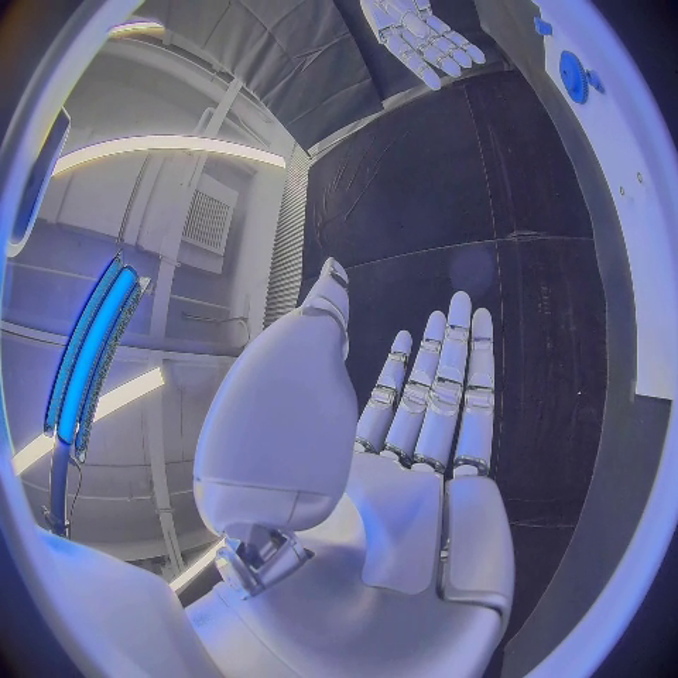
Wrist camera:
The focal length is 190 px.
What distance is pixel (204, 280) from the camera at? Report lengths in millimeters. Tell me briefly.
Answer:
Its depth is about 1682 mm.
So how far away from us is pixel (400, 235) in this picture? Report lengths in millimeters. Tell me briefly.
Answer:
Approximately 751 mm.
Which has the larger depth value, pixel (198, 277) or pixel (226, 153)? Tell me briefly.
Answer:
That's pixel (198, 277).
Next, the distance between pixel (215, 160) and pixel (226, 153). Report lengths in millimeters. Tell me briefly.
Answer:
About 722 mm.
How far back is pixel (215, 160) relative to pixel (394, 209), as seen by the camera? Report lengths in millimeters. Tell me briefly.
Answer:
Looks like 695 mm.
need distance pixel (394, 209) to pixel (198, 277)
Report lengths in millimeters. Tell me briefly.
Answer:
I get 1960 mm.
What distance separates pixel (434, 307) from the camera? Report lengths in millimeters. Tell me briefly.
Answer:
Its depth is about 649 mm.
